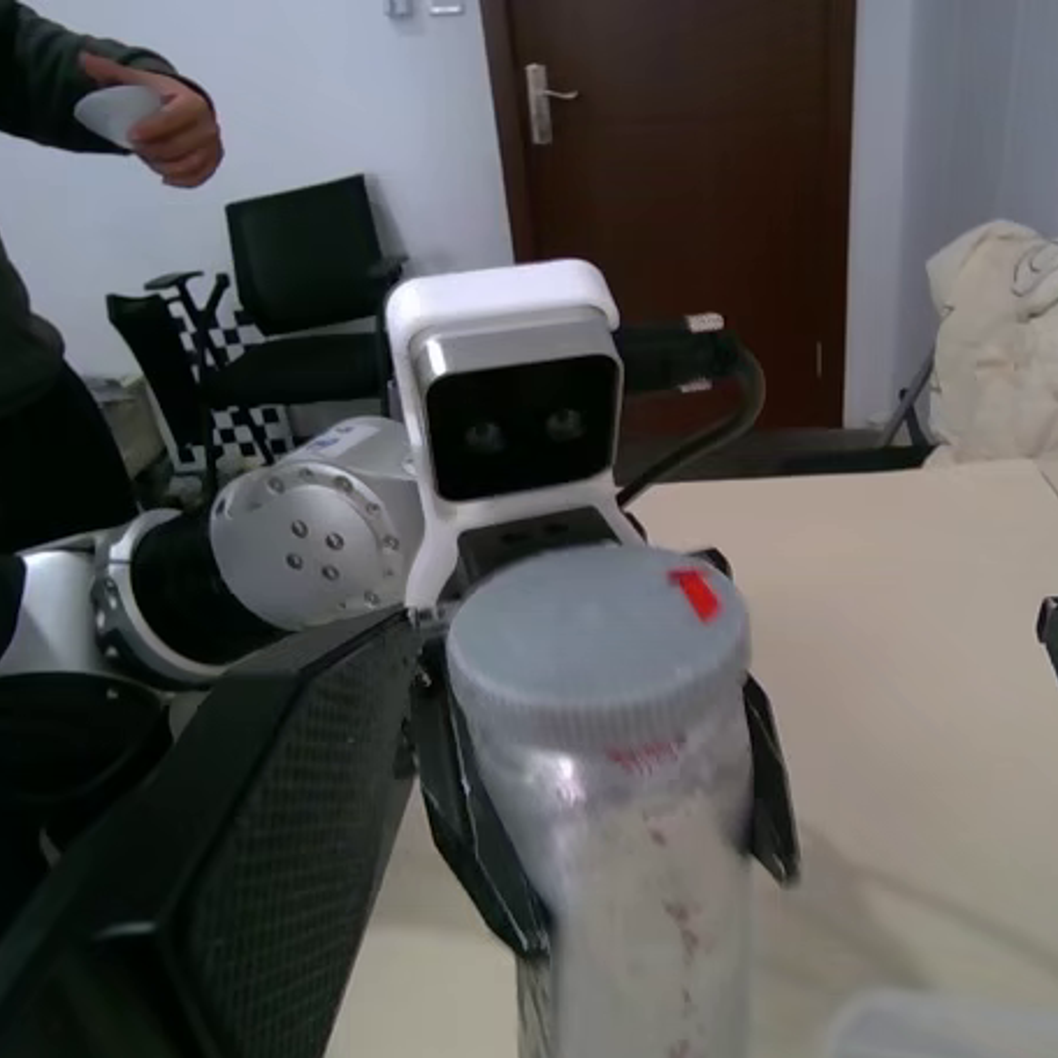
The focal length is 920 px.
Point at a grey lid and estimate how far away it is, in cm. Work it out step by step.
Pixel: (604, 643)
Endpoints: (451, 668), (744, 622)
Span in the image = √((744 - 451)² + (668 - 622)²) = 297 px
True span ≈ 4.5 cm
Distance = focal length × true span / span in the image = 920 × 4.5 / 297 = 13.9 cm
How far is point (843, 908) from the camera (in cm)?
35.7
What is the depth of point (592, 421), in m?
0.208
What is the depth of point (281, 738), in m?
0.068
